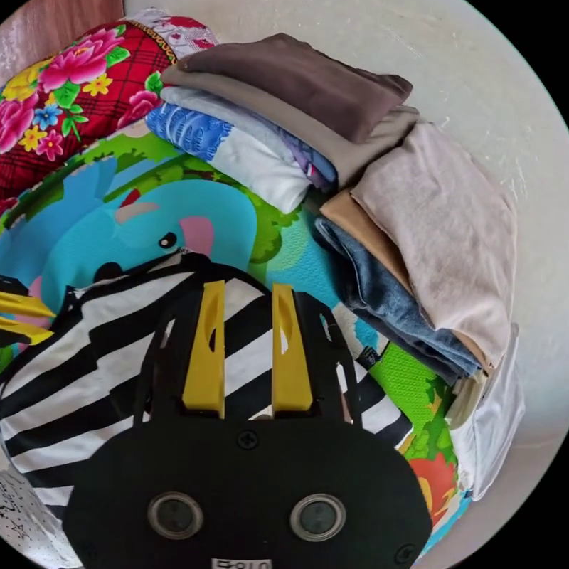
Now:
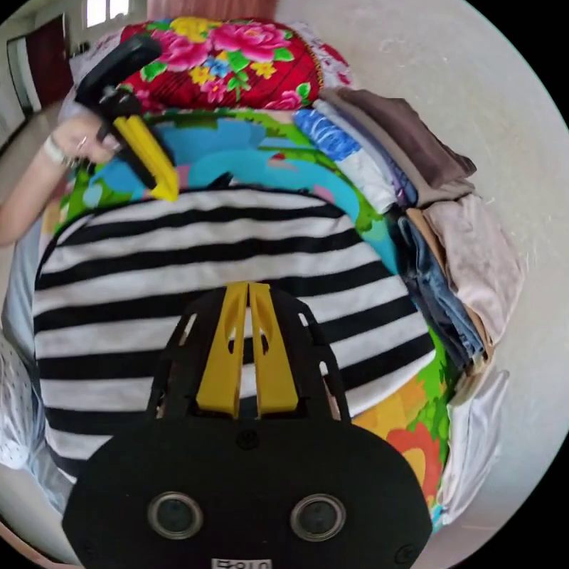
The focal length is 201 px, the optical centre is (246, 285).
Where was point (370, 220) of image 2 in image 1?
[277, 231]
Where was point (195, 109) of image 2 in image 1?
[44, 178]
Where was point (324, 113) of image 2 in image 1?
[175, 101]
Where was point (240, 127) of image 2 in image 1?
[88, 175]
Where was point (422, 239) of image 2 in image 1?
[360, 248]
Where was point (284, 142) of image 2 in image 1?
[140, 168]
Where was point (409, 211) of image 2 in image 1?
[326, 208]
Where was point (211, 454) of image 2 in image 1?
on the gripper
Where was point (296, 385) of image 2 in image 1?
on the gripper
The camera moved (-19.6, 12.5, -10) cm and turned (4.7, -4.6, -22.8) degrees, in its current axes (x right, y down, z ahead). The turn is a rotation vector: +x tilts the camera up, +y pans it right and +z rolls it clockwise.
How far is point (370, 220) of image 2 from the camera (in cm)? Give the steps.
In image 1: (277, 231)
Lens distortion: too large to triangulate
Depth ≈ 41.0 cm
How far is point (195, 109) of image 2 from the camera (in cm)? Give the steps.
In image 1: (44, 178)
Lens distortion: too large to triangulate
Depth ≈ 47.5 cm
